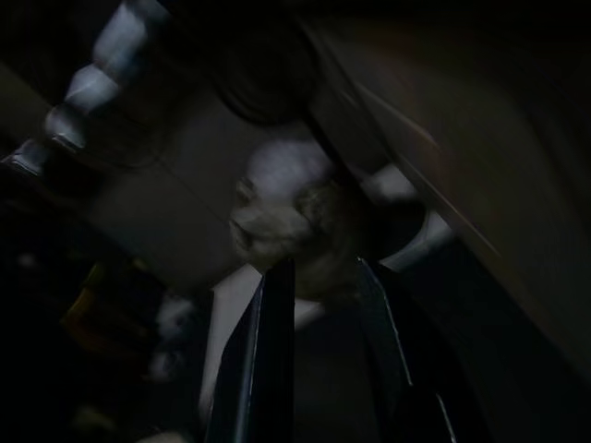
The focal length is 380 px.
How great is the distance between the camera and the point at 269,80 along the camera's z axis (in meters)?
0.89

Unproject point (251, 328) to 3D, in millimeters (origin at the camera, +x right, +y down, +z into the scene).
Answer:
(-9, 23, 75)

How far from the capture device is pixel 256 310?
80mm

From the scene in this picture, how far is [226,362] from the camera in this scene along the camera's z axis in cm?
7.2

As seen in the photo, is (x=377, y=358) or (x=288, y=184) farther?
(x=288, y=184)

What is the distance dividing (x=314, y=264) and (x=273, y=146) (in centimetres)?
37.1

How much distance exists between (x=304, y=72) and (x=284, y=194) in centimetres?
30.1

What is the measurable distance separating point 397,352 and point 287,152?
3.201 ft

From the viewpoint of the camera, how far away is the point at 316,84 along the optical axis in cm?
90.0

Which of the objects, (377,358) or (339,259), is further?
(339,259)

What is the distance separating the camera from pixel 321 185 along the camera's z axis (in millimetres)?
978

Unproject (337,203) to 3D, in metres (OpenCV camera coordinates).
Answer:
(0.114, -0.031, 0.968)

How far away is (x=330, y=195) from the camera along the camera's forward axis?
967 mm

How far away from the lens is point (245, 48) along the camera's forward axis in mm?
866

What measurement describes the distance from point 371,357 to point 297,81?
87.8cm

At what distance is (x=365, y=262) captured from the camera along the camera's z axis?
0.10m

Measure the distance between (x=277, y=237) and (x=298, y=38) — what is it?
482 millimetres

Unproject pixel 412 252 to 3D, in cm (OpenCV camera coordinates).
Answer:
(31.4, 9.8, 97.8)

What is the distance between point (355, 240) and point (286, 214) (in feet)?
0.66

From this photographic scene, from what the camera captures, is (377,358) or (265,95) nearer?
(377,358)

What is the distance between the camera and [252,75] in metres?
0.88
